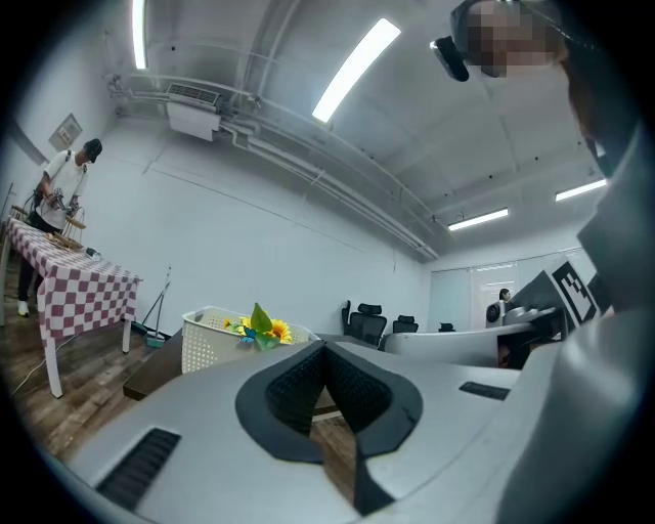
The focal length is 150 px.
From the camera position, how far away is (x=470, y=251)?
299.6 cm

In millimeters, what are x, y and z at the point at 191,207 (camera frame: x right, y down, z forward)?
(-1827, -750, 1624)

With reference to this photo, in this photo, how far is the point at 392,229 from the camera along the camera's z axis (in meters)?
2.934

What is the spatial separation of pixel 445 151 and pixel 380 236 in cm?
214.2

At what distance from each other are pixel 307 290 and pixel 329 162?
239.4 cm

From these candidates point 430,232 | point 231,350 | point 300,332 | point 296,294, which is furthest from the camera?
point 430,232

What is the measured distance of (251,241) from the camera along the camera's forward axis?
2001 mm

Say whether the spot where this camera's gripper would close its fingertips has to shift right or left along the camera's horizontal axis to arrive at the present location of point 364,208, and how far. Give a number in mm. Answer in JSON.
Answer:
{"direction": "right", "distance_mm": 641}

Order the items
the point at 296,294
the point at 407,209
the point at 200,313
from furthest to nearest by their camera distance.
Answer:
the point at 407,209, the point at 296,294, the point at 200,313

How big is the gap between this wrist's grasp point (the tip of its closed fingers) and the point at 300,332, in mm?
479

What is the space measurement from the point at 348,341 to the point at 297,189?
2.402 m

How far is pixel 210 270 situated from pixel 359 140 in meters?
3.126

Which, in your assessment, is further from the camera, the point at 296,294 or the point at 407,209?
the point at 407,209

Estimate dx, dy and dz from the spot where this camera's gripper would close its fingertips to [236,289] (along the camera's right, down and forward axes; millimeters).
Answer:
(-1181, 290, 1713)

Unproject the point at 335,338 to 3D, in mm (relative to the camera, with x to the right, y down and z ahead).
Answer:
(58, 572, 1096)

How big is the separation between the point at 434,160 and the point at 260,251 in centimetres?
341.8

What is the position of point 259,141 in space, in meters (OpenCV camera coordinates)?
(-0.892, -1.591, 1.627)

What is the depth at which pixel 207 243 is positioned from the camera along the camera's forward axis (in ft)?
5.583

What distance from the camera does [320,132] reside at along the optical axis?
214.3cm

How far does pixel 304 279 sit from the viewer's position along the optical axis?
7.569ft

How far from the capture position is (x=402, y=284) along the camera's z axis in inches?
135.90

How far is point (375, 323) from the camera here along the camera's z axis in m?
1.961

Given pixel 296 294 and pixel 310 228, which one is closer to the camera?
pixel 296 294

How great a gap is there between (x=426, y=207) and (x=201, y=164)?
12.522ft

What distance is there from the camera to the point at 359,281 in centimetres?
282.1

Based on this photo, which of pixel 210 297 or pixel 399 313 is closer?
pixel 210 297

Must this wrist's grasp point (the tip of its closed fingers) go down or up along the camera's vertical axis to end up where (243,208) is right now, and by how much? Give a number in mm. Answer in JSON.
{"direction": "up", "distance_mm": 837}
